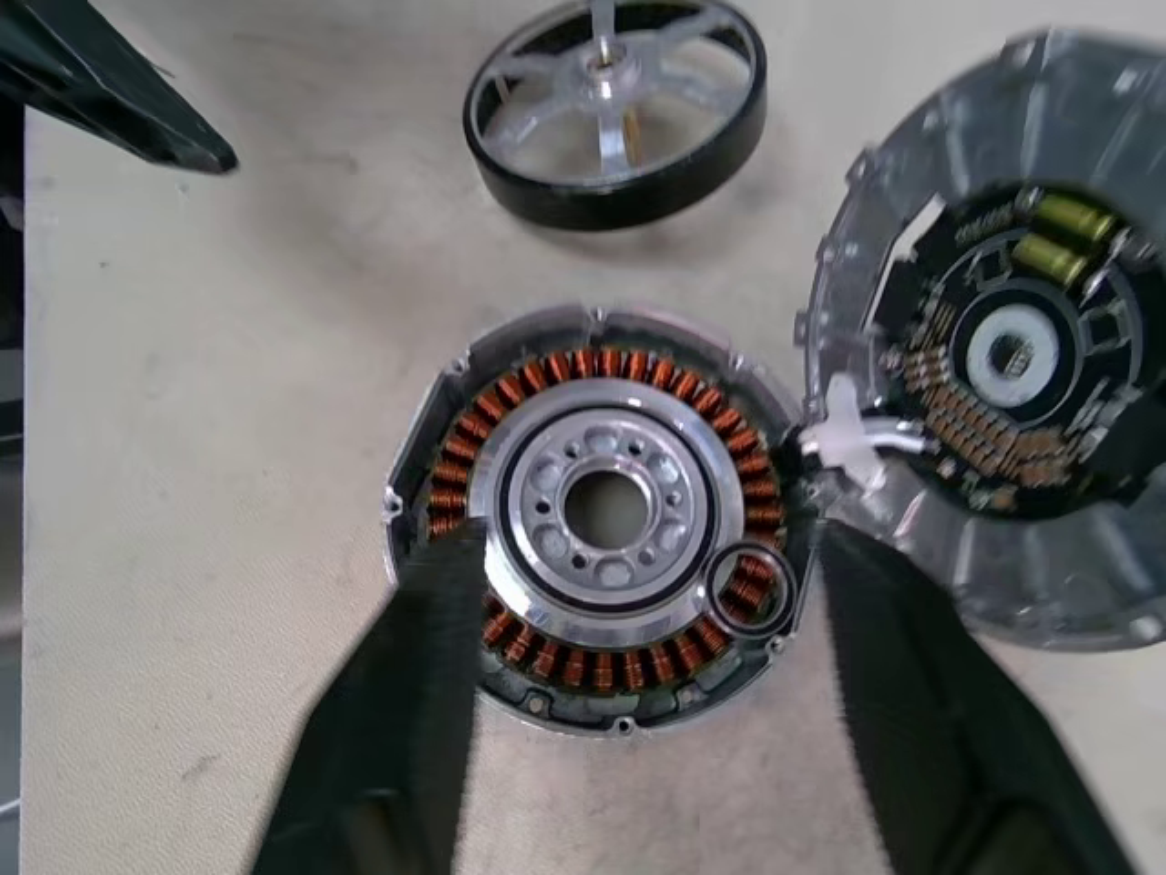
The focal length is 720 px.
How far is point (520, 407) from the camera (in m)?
0.159
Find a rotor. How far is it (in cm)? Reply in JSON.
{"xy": [614, 110], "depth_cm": 18.3}
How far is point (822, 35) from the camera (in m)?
0.240
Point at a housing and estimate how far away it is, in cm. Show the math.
Pixel: (602, 513)
Opposite edges: (584, 309), (602, 732)
Span in pixels = √((602 − 584)² + (732 − 309)²) = 423 px
Real span ≈ 9.0 cm
Depth = focal length × real span / span in pixels = 720 × 9.0 / 423 = 15.3 cm
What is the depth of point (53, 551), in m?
0.162
